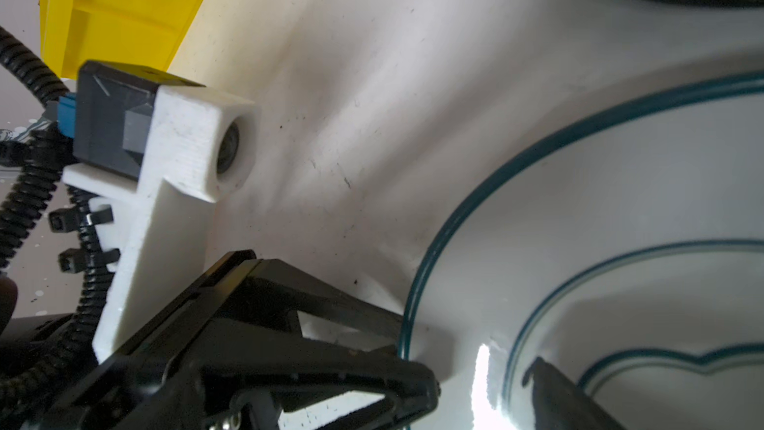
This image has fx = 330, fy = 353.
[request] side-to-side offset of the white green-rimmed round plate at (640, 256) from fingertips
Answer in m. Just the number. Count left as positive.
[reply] -0.074
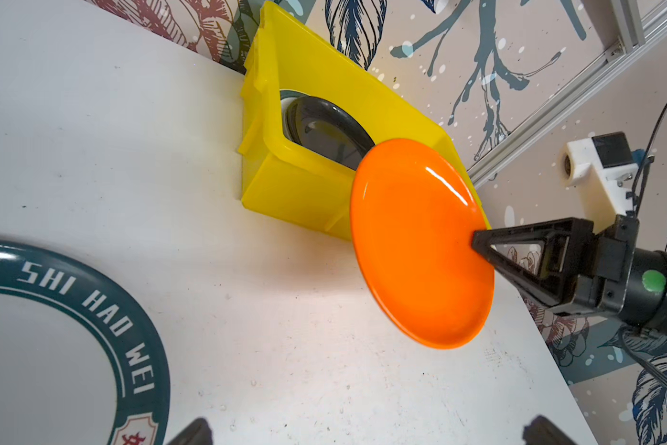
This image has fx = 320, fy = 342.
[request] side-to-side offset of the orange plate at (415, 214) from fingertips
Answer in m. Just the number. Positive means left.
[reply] -0.037
